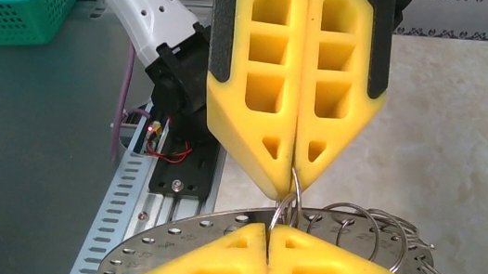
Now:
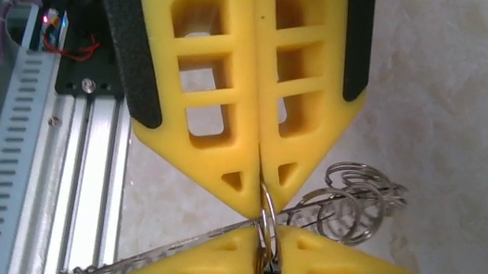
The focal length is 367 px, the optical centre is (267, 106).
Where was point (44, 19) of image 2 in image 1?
[149, 128]
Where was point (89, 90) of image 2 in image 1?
[177, 189]
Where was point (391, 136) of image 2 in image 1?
[478, 259]
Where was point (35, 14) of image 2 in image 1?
[142, 124]
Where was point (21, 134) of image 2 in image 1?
[114, 224]
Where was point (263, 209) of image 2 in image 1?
moved
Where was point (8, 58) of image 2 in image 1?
[115, 159]
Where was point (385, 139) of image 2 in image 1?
[471, 262]
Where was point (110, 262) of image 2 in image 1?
out of view
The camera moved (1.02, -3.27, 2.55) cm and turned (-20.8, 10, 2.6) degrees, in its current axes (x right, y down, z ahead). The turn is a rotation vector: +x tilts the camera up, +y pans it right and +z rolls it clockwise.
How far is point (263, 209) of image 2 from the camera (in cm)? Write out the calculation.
Same point in image 1: it moved, so can't triangulate
Estimated depth ≈ 9.1 cm
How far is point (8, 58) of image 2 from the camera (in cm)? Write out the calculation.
Same point in image 1: (115, 159)
Lens distortion: small
Corrected for the turn = (115, 159) rotated by (20.8, -10, -2.6) degrees = (30, 32)
Disparity in y = 32 − 58 = -26 px
Pixels from centre = 32 − 106 = -74 px
Depth = (focal length × move down − pixels from centre × move ahead) ÷ disparity = (367 × (-3.27) − (-74) × 2.55) ÷ (-26) = (-1200.09 − (-188.7)) ÷ (-26) = -1011.39 ÷ (-26) = 38.9 cm
